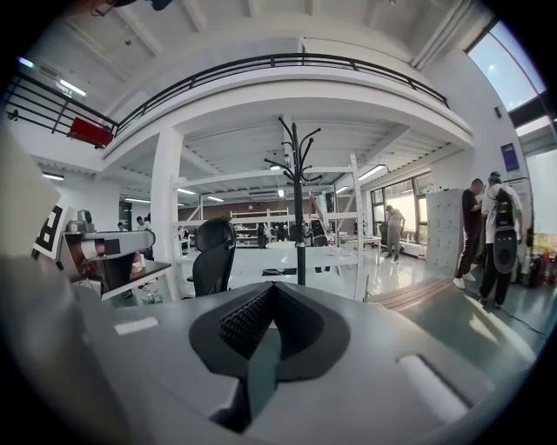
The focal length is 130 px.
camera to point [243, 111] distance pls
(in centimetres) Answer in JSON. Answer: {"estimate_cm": 118.6}
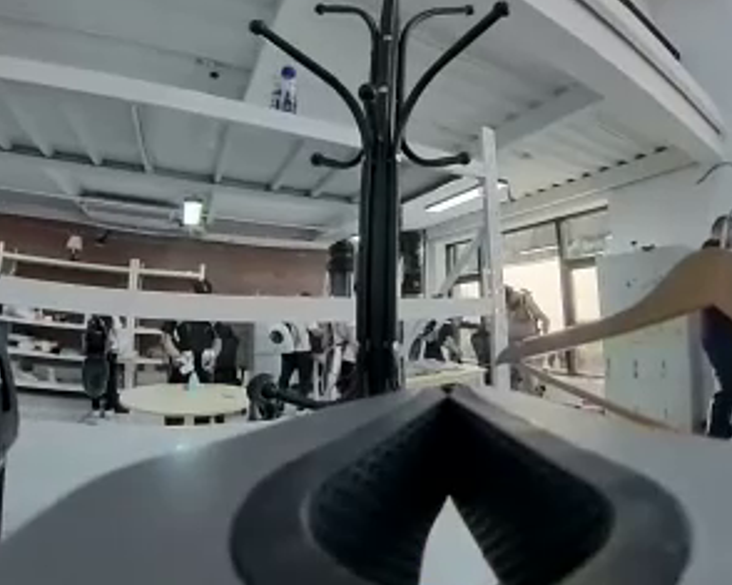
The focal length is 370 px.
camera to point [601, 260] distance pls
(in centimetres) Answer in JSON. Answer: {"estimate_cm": 333.0}
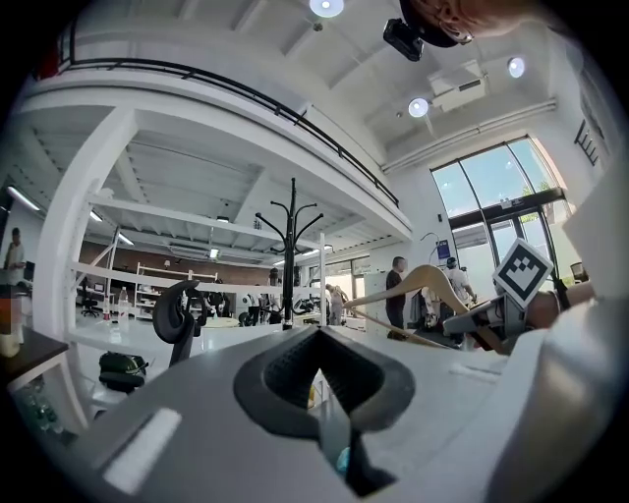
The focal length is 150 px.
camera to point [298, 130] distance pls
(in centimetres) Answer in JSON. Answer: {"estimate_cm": 131.8}
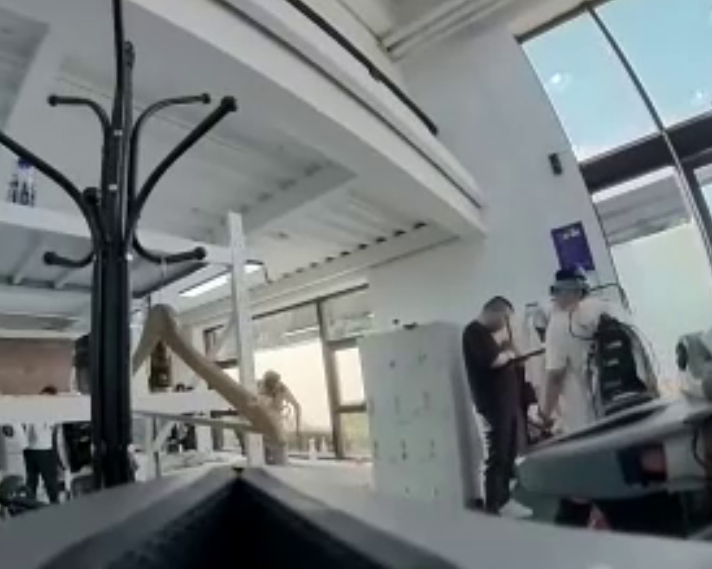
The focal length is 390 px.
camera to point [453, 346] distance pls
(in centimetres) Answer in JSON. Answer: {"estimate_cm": 376.9}
